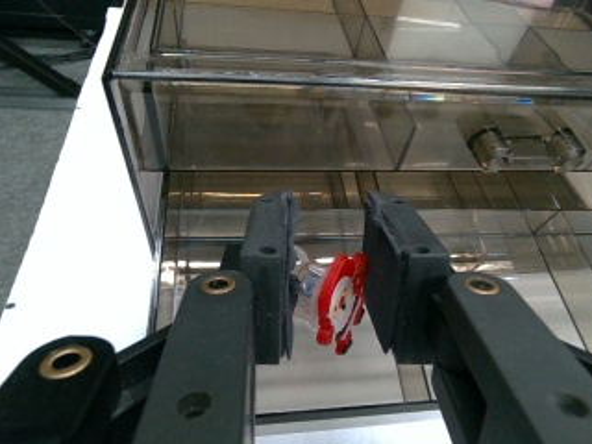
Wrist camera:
> Of the spot at <406, 359> and the spot at <561, 311>, which has the smaller depth?
a. the spot at <561, 311>
b. the spot at <406, 359>
b. the spot at <406, 359>
> Depth estimate for the spot at <89, 132>, please.
a. 0.453 meters
b. 0.227 meters
b. 0.227 meters
> Is the spot at <579, 126> at less than 0.096 meters from the camera?
a. No
b. Yes
a. No
